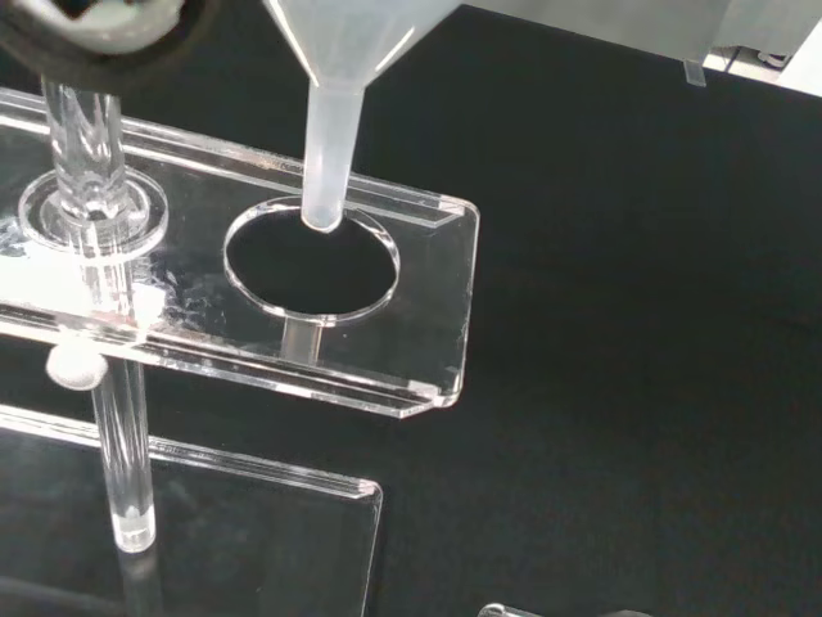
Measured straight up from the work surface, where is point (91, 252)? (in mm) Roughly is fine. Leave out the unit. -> 185
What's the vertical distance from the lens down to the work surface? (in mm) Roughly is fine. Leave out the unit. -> 328
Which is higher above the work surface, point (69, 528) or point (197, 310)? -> point (197, 310)
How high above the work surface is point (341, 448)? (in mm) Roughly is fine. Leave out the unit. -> 0
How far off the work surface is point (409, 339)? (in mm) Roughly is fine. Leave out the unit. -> 186
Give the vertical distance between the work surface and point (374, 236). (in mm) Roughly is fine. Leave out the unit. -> 186
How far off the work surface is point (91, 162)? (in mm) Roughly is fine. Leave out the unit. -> 202
